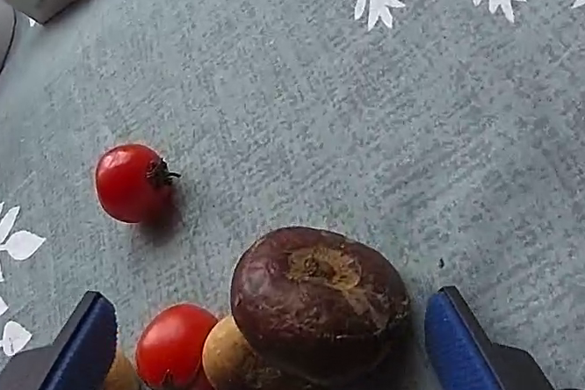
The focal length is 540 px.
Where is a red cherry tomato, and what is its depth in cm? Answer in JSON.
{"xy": [131, 173], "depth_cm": 18.8}
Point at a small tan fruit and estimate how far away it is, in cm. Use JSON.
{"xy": [233, 367], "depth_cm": 12.4}
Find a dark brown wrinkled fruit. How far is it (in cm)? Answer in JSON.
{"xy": [321, 304], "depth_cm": 10.8}
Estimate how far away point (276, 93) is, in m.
0.18
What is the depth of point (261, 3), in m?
0.21
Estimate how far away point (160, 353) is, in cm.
13.9
